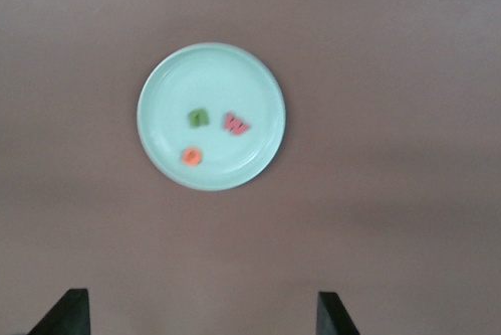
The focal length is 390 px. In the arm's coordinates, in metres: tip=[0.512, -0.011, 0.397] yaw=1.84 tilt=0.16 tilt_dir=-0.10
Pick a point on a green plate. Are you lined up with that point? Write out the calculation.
Green plate: pixel (165, 77)
Going straight down, the gripper lands at: (238, 127)
Gap right in the image ≈ -0.100 m
Gap up in the image ≈ 0.068 m
Image right, in the arm's axes = (cos(yaw), sin(yaw)) = (cos(1.84), sin(1.84)) = (-0.266, 0.964)
Image up, in the arm's axes = (-sin(yaw), cos(yaw)) = (-0.964, -0.266)
Move = gap right · image right + gap up · image up = -0.100 · (-0.266, 0.964) + 0.068 · (-0.964, -0.266) = (-0.039, -0.114) m
New position = tip + move = (0.512, -0.011) + (-0.039, -0.114) = (0.473, -0.125) m
Distance to move = √((-0.039)² + (-0.114)²) = 0.120 m
Lined up (within 0.02 m)? 0.120 ≥ 0.02, so no
